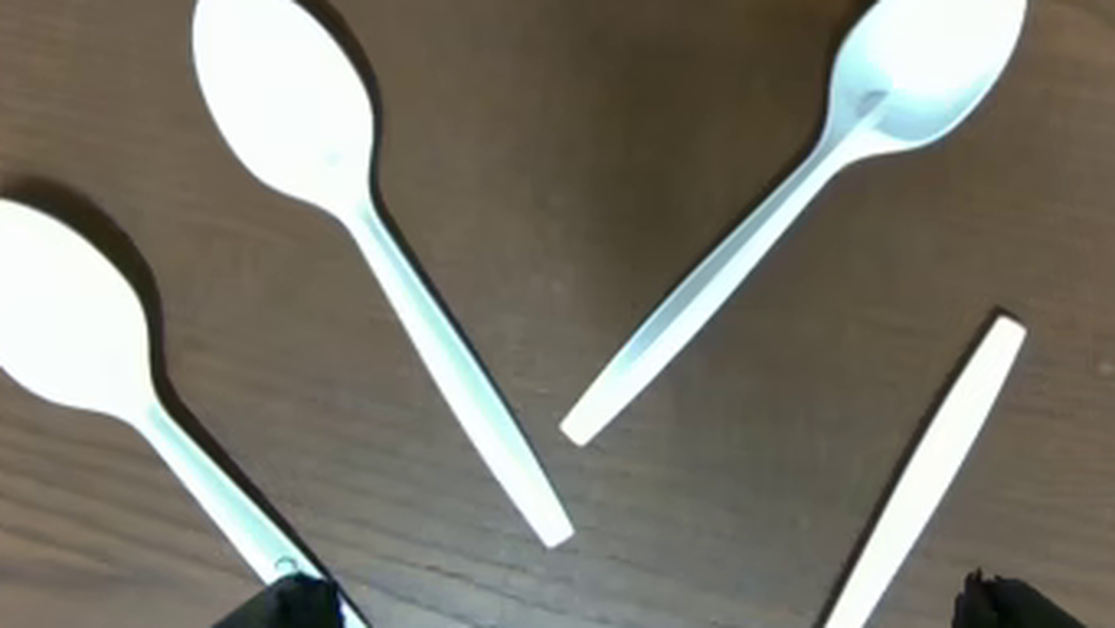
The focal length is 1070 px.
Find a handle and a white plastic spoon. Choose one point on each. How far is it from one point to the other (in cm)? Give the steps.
Handle: at (446, 354), depth ≈ 27.7 cm
White plastic spoon: at (286, 96), depth ≈ 27.4 cm
Offset across the image ≈ 7.9 cm
Depth offset = 27.7 - 27.4 = 0.3 cm
Straight-line distance = √(offset across the image² + depth offset²) = √(7.9² + 0.3²) = 7.9 cm
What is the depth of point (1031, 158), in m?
0.286
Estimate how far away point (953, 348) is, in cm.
28.1
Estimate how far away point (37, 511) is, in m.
0.274
